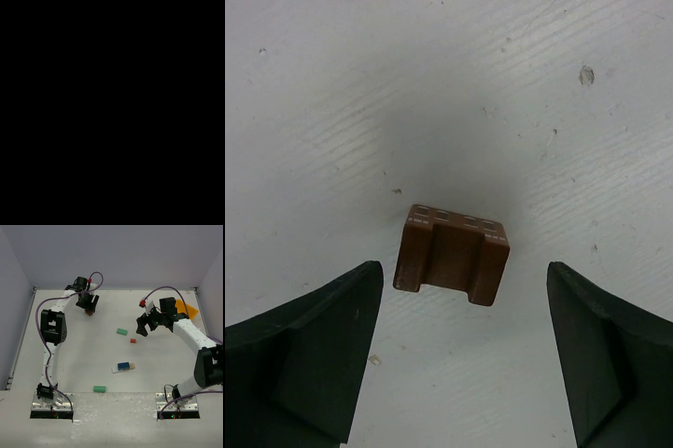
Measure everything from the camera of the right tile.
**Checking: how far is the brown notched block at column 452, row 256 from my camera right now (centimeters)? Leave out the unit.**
15.6

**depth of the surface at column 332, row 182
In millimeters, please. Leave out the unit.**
176

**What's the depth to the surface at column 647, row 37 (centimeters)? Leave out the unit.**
15.2

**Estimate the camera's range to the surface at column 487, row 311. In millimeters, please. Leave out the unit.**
199

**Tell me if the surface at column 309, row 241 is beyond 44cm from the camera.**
No.

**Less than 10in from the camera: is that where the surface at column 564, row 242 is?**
Yes.

